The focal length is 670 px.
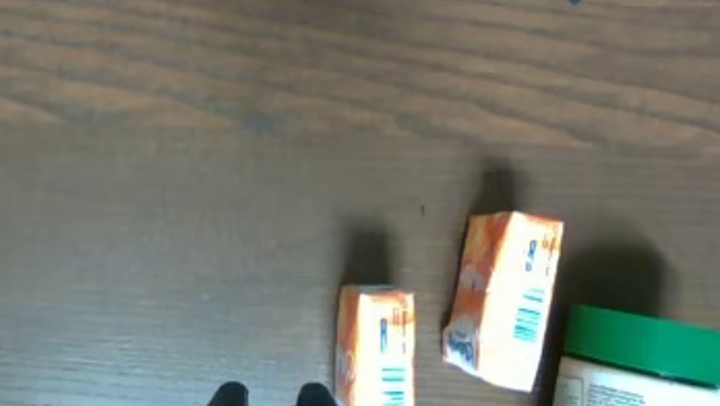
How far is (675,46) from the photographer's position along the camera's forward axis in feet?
1.26

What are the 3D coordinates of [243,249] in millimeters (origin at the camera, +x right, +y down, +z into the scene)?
(-58, 23, 328)

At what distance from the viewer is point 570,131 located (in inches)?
14.52

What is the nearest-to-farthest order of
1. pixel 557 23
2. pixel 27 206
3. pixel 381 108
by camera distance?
pixel 27 206
pixel 381 108
pixel 557 23

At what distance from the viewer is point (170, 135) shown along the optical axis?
0.32 m

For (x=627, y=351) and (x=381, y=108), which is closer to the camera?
(x=627, y=351)

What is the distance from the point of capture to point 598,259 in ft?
1.21

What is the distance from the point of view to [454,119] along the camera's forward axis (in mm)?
355

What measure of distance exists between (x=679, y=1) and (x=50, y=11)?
1.094 ft

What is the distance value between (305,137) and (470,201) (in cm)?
9.1

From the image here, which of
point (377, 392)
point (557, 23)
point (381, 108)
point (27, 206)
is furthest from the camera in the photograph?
point (557, 23)

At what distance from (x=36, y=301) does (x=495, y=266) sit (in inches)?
8.38

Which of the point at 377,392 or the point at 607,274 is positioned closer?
the point at 377,392

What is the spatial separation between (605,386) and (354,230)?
0.13m

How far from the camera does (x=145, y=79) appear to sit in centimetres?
32.2

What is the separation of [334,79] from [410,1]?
59 millimetres

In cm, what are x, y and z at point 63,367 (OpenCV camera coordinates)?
(-14.1, 7.9, 30.6)

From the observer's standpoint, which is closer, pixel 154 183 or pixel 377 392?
pixel 377 392

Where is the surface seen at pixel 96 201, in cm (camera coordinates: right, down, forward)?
(-12.8, 0.0, 31.3)

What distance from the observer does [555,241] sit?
308mm

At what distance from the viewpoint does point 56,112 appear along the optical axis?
1.020 ft

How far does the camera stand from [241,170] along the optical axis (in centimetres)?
33.0

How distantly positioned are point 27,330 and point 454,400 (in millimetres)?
211
